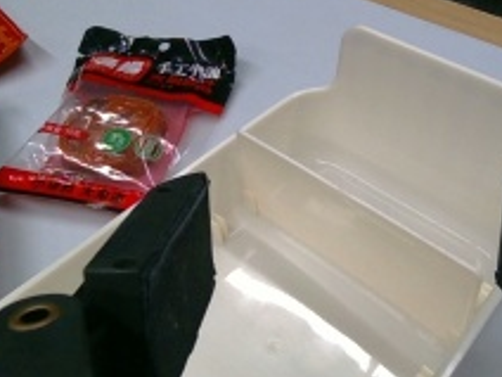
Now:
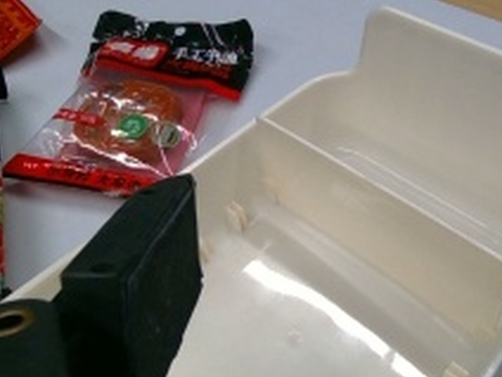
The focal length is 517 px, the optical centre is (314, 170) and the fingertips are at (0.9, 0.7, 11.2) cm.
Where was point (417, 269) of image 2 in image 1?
[390, 276]
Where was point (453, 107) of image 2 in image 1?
[423, 122]
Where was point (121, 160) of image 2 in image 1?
[105, 172]
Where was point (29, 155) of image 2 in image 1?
[14, 168]
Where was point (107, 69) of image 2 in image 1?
[92, 84]
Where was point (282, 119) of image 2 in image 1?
[262, 133]
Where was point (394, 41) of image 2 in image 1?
[368, 59]
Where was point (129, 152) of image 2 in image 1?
[112, 165]
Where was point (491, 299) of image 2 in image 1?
[459, 305]
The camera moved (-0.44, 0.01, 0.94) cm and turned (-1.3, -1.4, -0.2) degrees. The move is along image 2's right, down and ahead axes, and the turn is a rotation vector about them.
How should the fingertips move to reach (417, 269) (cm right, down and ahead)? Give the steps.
In image 1: (390, 276)
Lens distortion: small
With the camera's turn undone = (390, 276) rotated by (1.3, 1.4, 0.2) degrees = (402, 265)
Shift in x = 402 − 417 = -15 px
Pixels from centre = 402 − 314 = 88 px
Depth = (focal length × move right − pixels from centre × move ahead) ÷ shift = (517 × (-0.44) − 88 × 0.94) ÷ (-15) = (-227.48 − 82.72) ÷ (-15) = -310.2 ÷ (-15) = 20.7 cm
Right of the camera = (x − centre x) × depth ÷ focal length = (417 − 314) × 20.7 ÷ 517 = 4.1 cm
Down from the camera = (y − centre y) × depth ÷ focal length = (269 − 170) × 20.7 ÷ 517 = 4.0 cm
From the fingertips = (right, down, depth) − fingertips = (4.1, 4.0, 20.7) − (0.9, 0.7, 11.2) = (3.2, 3.3, 9.5) cm
Between the fingers? no
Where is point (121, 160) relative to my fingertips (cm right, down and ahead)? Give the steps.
In image 1: (105, 172)
Lens distortion: small
With the camera's turn undone = (105, 172) rotated by (1.3, 1.4, 0.2) degrees = (120, 160)
Shift in x = 120 − 121 = -1 px, too small to triangulate
Depth ≈ 28.1 cm
Right of the camera = (x − centre x) × depth ÷ focal length = (121 − 314) × 28.1 ÷ 517 = -10.5 cm
Down from the camera = (y − centre y) × depth ÷ focal length = (160 − 170) × 28.1 ÷ 517 = -0.5 cm
From the fingertips = (right, down, depth) − fingertips = (-10.5, -0.5, 28.1) − (0.9, 0.7, 11.2) = (-11.4, -1.2, 16.9) cm
Between the fingers? no
